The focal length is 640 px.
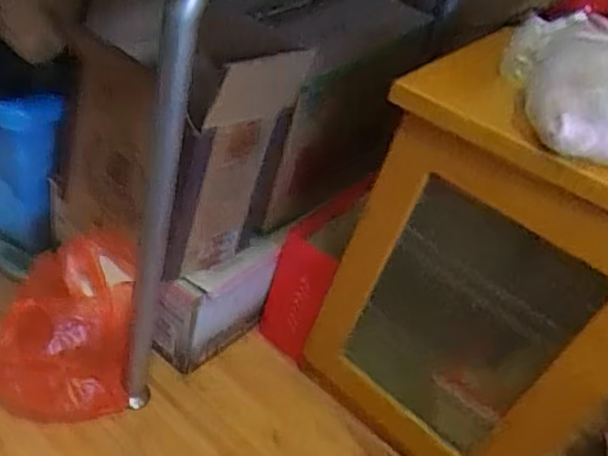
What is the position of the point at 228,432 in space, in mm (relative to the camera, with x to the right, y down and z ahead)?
(-128, 339, 1038)

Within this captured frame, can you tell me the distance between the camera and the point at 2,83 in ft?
3.371

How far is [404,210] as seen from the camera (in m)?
0.884

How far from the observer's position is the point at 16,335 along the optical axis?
33.27 inches

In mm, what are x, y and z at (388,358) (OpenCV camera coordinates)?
(115, 205, 1035)

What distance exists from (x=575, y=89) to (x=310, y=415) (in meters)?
0.636

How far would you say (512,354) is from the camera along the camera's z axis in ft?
2.951

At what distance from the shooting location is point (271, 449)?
3.387 feet

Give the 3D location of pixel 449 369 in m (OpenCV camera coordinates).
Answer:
(0.187, 0.201, 0.962)

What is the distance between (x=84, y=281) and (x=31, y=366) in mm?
173

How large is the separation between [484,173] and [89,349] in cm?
53.9

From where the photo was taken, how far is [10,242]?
1.219m

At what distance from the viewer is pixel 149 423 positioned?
3.266 ft

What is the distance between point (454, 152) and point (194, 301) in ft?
1.370

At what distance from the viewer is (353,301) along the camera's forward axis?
1.043m

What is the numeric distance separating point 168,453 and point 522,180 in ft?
2.047

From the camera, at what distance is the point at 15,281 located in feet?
3.664
